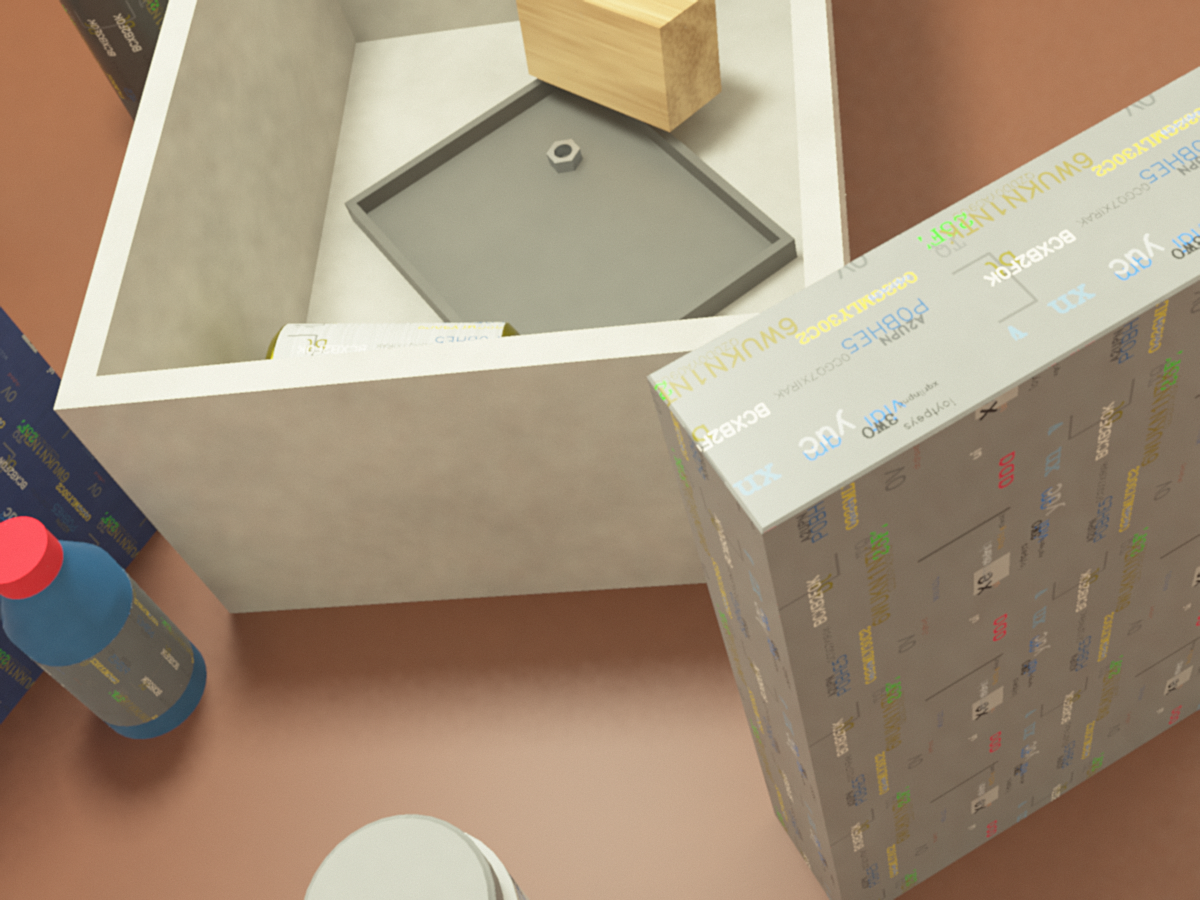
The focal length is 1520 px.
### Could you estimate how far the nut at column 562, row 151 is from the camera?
Around 32.7 inches

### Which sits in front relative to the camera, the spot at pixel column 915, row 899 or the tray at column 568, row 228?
The spot at pixel column 915, row 899

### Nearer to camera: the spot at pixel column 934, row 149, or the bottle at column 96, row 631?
The bottle at column 96, row 631

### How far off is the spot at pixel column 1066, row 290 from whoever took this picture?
Around 13.9 inches

